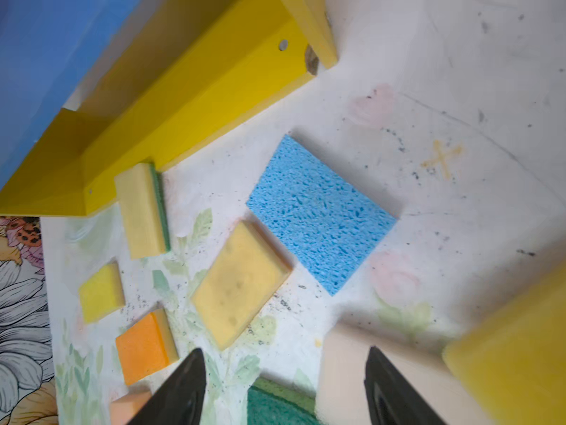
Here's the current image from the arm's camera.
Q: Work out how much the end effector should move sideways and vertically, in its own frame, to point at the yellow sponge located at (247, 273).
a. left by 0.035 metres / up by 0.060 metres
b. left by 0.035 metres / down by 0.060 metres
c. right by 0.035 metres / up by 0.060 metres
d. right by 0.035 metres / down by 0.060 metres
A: b.
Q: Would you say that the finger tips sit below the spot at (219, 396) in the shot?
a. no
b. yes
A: a.
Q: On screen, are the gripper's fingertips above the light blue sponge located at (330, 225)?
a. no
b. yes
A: a.
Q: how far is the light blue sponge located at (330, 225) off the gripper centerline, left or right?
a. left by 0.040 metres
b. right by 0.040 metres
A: b.
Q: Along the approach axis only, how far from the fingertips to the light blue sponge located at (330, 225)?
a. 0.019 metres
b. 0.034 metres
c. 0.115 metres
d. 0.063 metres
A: c.
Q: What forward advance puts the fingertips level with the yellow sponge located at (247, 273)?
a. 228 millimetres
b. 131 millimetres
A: b.
